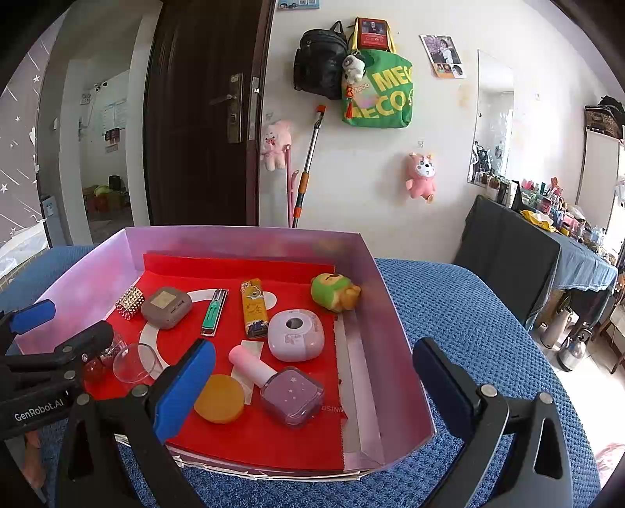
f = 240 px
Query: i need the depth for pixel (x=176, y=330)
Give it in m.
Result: 0.204 metres
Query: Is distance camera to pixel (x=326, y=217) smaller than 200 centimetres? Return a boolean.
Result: True
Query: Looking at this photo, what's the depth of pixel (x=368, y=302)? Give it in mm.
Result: 203 millimetres
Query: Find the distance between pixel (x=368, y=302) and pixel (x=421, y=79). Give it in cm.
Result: 127.3 centimetres
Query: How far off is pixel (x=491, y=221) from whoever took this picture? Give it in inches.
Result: 38.6 inches
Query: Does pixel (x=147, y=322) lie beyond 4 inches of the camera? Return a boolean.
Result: True
